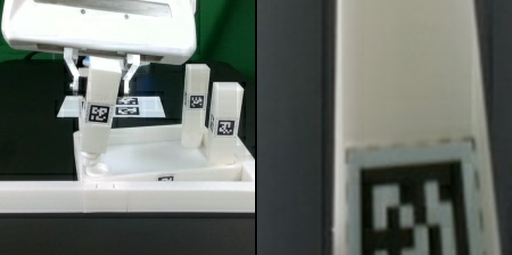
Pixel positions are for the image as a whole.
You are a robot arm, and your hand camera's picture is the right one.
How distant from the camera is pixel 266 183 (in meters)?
0.299

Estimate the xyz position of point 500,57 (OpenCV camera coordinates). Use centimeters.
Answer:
(6.1, -2.1, 22.5)

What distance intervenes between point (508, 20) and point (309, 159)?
0.451ft

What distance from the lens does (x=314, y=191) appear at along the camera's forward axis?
0.296 metres

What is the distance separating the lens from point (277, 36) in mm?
239

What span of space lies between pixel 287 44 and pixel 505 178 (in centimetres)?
14.0

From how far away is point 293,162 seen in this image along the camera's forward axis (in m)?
0.284

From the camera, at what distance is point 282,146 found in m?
0.279

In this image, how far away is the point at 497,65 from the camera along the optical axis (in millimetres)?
227

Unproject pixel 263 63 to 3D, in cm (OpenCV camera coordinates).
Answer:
(-7.1, -2.1, 25.0)

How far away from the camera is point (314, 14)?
0.753ft

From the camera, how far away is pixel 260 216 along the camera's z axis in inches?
12.44

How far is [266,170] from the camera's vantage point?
11.52 inches

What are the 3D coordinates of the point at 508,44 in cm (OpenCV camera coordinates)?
(6.4, -2.4, 22.1)
